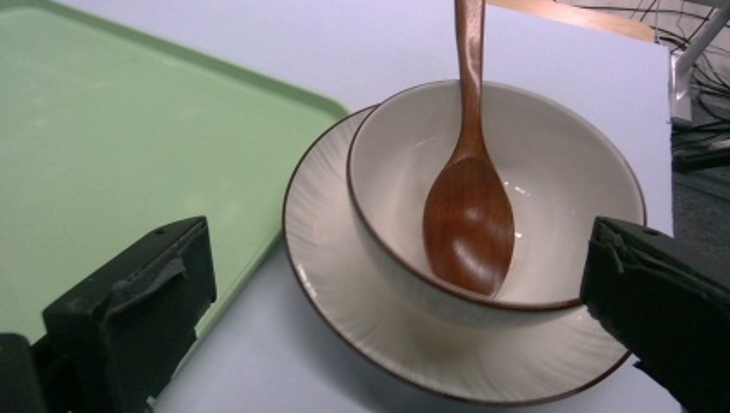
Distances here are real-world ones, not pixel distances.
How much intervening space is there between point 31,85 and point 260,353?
0.281m

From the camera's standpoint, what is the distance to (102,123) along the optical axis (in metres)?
0.259

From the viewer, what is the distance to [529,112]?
0.586ft

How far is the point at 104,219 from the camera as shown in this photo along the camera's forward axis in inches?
8.33

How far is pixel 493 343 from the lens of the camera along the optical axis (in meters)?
0.167

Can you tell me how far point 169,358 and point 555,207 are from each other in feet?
0.556

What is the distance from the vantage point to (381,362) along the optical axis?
143 millimetres

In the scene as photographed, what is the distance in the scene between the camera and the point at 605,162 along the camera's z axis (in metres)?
0.159

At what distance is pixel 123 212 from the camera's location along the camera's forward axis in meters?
0.215

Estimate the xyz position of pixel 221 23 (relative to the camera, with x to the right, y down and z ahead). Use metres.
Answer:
(-0.136, -0.174, 0.355)

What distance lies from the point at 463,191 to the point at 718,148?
138.4 centimetres

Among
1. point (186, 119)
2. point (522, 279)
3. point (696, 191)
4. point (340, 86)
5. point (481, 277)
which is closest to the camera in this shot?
point (481, 277)

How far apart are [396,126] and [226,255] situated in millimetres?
112

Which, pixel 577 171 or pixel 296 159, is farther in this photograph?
pixel 296 159

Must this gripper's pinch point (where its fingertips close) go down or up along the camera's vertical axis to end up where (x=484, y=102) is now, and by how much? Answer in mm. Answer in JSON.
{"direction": "up", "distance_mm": 57}

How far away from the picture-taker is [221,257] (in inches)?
7.83

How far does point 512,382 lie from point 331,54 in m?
0.286

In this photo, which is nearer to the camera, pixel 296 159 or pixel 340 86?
pixel 296 159

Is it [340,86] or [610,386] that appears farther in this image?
[340,86]

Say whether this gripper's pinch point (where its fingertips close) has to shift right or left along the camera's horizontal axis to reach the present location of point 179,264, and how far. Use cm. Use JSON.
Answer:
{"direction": "left", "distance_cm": 4.5}

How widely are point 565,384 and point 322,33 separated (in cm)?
33.0

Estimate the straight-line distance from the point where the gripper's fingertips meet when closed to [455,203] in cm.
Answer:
6.0

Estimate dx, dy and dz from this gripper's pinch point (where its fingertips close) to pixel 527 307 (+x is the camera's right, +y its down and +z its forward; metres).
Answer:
(0.041, 0.024, 0.000)

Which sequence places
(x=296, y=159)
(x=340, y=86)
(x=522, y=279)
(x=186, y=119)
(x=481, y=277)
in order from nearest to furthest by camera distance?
(x=481, y=277) < (x=522, y=279) < (x=296, y=159) < (x=186, y=119) < (x=340, y=86)

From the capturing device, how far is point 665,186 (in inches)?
9.74

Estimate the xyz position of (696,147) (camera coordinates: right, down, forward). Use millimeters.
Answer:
(1072, -190, 1199)

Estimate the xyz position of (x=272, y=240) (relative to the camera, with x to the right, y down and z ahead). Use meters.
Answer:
(-0.048, 0.018, 0.198)
